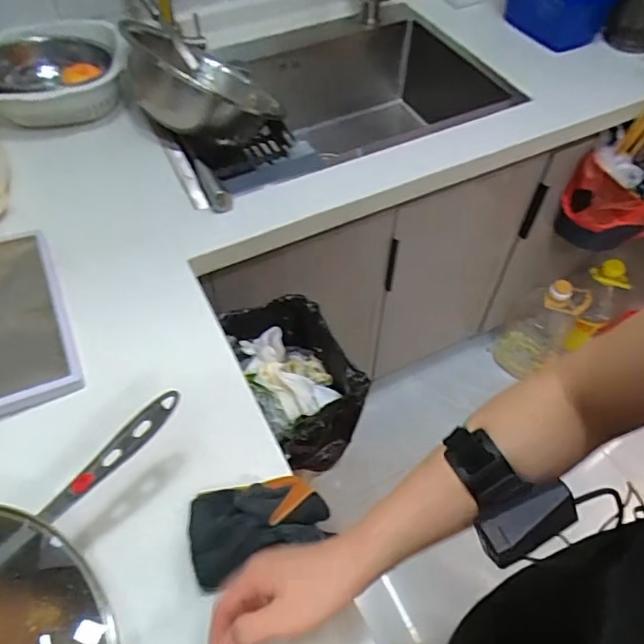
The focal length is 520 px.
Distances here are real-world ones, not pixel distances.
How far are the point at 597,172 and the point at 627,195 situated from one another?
0.240ft

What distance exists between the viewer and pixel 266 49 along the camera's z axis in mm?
1048

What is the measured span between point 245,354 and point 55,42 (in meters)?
0.605

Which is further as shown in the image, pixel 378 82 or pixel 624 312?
pixel 624 312

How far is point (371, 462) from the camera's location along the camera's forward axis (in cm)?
137.6

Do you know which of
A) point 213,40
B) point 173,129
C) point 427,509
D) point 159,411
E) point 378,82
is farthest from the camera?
point 378,82

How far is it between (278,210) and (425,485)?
568 mm

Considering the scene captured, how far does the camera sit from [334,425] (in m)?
0.700

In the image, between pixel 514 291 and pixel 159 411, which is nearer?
pixel 159 411

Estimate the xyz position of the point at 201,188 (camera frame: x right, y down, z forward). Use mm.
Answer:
(-192, -213, 836)

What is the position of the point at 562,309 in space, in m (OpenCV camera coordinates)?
(0.605, -0.032, 1.316)

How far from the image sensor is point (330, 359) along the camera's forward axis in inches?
31.48

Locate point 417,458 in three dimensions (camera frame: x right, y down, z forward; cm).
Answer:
(25.4, 36.2, 139.1)

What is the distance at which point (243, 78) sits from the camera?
984 millimetres

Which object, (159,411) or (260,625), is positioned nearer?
(260,625)

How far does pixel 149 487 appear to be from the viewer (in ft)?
1.801

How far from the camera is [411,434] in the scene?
4.652 ft

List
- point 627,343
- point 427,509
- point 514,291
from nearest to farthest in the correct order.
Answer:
1. point 627,343
2. point 427,509
3. point 514,291

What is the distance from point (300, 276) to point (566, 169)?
0.579 metres

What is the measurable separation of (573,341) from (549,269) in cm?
20.5

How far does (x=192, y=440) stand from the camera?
23.18 inches

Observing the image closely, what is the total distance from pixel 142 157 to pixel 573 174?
844mm

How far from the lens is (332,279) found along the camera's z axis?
1075mm
